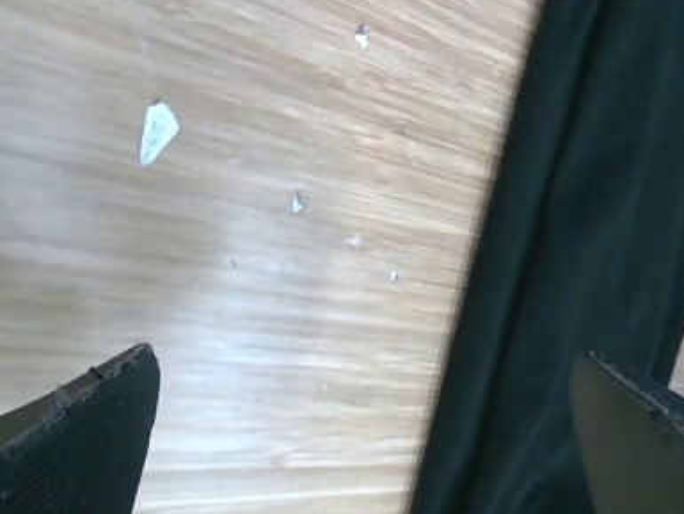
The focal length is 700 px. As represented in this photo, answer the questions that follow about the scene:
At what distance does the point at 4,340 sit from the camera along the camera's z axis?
0.176 meters

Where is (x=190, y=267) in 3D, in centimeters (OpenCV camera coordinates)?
(-4.2, 0.3, 20.0)

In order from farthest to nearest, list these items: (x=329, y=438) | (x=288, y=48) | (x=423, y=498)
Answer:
(x=423, y=498) → (x=329, y=438) → (x=288, y=48)

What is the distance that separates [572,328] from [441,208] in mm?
83

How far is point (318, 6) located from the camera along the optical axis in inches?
8.29

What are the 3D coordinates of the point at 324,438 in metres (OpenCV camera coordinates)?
(-0.006, 0.061, 0.232)

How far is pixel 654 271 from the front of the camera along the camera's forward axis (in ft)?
1.006

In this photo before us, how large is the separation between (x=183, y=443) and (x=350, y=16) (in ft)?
0.452

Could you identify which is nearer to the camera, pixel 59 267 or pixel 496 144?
pixel 59 267

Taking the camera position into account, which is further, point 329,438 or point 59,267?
point 329,438

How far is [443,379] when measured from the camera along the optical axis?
0.257 metres

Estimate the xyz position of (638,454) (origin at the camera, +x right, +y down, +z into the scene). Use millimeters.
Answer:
(49, 32, 111)

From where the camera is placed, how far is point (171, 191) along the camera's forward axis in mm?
194

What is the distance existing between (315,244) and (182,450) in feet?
0.241

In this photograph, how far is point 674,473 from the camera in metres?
0.097

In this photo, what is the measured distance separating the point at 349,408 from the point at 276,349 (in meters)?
0.037

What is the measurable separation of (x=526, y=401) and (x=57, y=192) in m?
0.179

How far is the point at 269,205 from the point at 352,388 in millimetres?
70

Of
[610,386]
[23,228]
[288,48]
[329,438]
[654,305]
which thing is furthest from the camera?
[654,305]

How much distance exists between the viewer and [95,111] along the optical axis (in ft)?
0.595

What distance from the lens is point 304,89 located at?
0.694ft

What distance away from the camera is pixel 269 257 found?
8.36 inches

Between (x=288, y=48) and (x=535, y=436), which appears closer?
(x=288, y=48)
